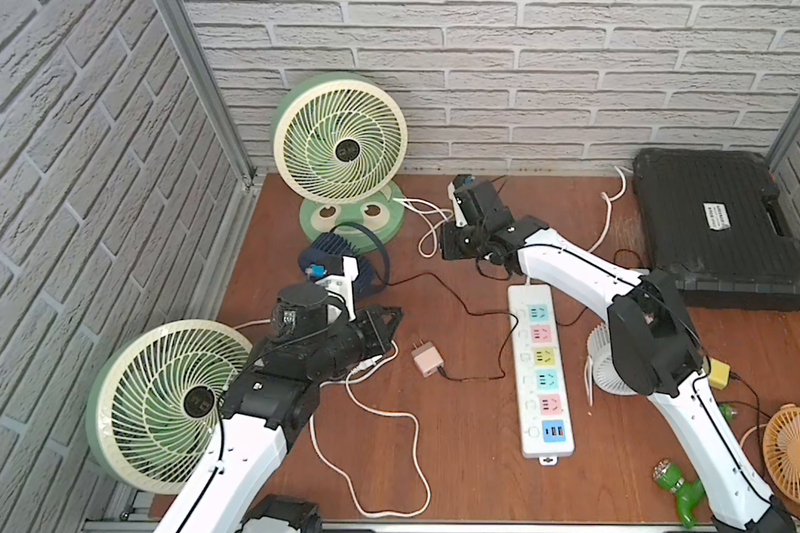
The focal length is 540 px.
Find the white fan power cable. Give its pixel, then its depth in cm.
(423, 241), 110.7 cm
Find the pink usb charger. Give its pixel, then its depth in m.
(427, 356), 0.927 m
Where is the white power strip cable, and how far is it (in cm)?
(614, 199), 118.2 cm
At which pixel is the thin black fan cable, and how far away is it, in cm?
(412, 278), 101.4 cm
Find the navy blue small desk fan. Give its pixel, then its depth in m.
(326, 251), 0.936 m
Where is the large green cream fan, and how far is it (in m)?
(153, 402), 0.722 m
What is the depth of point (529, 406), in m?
0.864
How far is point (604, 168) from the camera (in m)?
1.253
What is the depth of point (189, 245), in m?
1.046
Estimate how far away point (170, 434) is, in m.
0.739
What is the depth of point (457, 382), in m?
0.915
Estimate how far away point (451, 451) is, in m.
0.849
